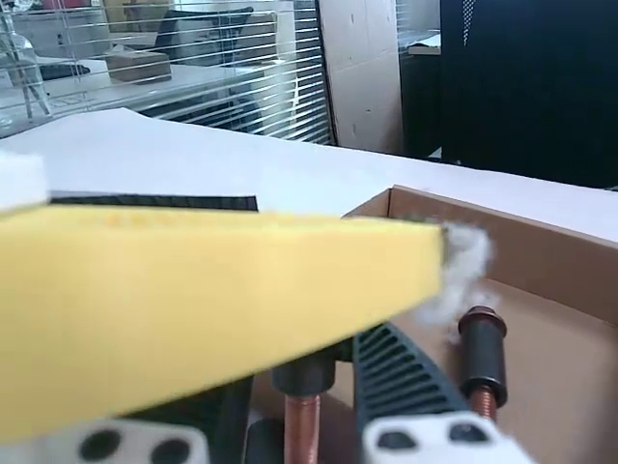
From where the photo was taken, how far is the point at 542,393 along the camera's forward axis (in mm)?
174

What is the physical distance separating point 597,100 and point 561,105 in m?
0.04

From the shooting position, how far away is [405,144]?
118.0 cm

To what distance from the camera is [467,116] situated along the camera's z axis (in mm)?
583

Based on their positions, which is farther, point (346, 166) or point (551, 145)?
point (551, 145)

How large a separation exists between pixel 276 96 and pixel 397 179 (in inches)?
25.61

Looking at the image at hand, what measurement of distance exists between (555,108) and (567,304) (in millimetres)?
369

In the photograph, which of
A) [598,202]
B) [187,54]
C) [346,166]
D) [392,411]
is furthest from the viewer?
[187,54]

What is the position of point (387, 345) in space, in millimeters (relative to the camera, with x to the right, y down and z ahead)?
(16, 26, 101)

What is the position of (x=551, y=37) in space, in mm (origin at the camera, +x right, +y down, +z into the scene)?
(254, -212, 475)

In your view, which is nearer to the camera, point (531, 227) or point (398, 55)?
point (531, 227)

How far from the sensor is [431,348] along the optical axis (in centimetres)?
19.8

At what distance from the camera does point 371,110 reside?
1.02 m

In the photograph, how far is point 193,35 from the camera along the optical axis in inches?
36.25

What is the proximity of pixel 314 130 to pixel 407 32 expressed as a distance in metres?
0.42

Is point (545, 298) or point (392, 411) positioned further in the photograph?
point (545, 298)

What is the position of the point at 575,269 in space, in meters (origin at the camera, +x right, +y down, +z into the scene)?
(0.128, 0.018, 0.217)

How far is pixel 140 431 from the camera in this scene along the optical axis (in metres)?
0.07

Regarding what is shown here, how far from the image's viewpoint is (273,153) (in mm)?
483

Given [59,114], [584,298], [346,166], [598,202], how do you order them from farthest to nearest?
[59,114] → [346,166] → [598,202] → [584,298]

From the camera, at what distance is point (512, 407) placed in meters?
0.17

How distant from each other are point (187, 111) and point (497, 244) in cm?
70.9

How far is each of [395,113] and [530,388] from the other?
999mm
